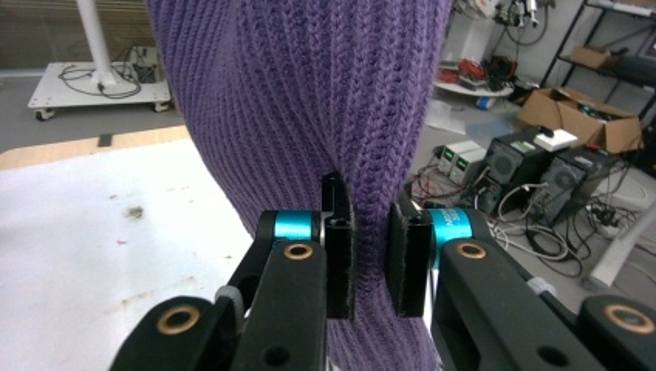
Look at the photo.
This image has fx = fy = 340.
* **fabric position in the image:** x=372, y=224
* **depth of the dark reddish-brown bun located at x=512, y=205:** no dark reddish-brown bun visible
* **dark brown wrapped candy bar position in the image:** no dark brown wrapped candy bar visible
